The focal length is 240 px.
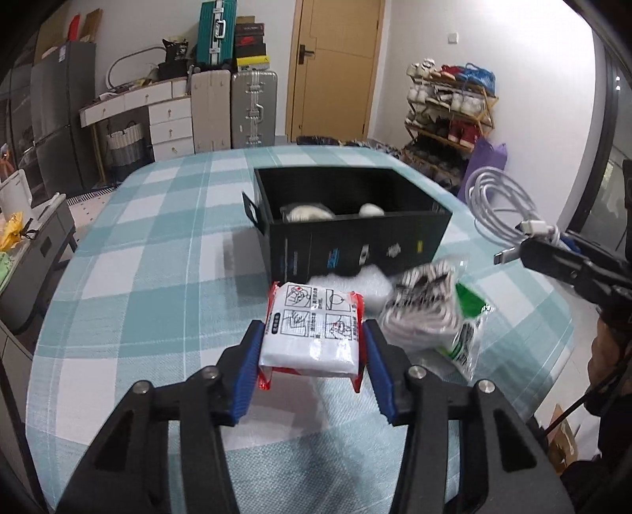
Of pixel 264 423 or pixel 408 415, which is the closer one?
pixel 408 415

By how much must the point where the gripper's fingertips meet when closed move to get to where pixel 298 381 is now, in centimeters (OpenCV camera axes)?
(-1.0, 4.5, 1.9)

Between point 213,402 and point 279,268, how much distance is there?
0.417 ft

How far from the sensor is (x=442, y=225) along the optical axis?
21.3cm

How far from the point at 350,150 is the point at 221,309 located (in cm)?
56.9

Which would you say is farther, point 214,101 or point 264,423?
point 214,101

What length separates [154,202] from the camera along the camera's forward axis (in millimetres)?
317

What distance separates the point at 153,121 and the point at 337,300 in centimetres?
197.6

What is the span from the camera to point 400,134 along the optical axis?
6.618 feet

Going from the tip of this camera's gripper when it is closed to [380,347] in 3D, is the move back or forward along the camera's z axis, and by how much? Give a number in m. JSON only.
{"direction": "back", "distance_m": 0.038}

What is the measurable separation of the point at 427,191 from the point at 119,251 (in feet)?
1.743

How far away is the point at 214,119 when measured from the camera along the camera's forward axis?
57.63 inches

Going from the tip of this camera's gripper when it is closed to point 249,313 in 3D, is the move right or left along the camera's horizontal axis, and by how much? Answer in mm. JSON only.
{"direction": "left", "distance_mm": 53}

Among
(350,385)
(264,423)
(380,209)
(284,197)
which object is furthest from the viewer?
(380,209)

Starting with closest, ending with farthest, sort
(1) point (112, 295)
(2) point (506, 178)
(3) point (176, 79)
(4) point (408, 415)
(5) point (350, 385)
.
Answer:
(4) point (408, 415)
(2) point (506, 178)
(5) point (350, 385)
(1) point (112, 295)
(3) point (176, 79)

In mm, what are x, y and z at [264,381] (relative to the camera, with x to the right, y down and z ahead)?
(-23, 55, 102)

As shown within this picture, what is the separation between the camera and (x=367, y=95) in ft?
6.913

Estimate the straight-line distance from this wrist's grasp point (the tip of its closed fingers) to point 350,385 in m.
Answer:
0.058

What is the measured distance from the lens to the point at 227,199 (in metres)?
0.333

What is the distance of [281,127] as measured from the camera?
6.936 ft

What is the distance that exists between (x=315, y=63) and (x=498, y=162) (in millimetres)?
1830

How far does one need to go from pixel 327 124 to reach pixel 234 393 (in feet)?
8.611

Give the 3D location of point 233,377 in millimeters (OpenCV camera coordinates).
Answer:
(-28, 39, 73)

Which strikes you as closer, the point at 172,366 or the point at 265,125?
the point at 172,366

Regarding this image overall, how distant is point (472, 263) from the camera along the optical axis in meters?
0.271

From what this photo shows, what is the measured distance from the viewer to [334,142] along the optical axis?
1241 mm

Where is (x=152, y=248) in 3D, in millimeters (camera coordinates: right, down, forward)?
(-188, -17, 236)
